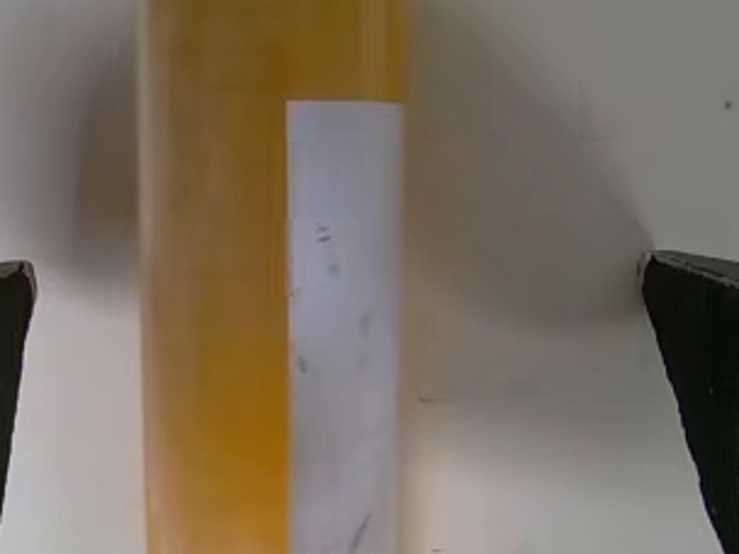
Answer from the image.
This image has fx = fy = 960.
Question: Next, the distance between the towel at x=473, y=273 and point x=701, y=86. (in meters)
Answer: not in this picture

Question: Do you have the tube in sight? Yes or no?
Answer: yes

